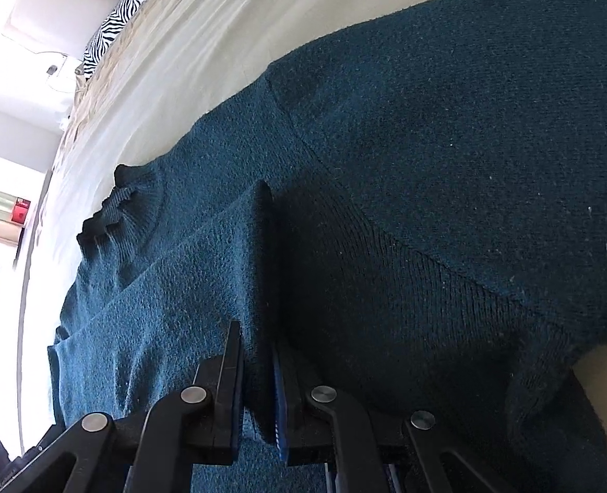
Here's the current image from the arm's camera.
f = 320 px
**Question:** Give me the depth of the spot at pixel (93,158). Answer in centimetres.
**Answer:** around 38.5 cm

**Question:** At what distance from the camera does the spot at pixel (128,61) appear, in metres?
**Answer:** around 0.504 m

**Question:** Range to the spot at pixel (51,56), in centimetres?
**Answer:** around 125.5 cm

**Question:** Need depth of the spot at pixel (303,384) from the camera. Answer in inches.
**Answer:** around 3.3 in

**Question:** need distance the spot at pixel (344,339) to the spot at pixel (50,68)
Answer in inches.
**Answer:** around 88.9 in

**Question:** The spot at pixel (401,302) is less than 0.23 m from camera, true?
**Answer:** yes

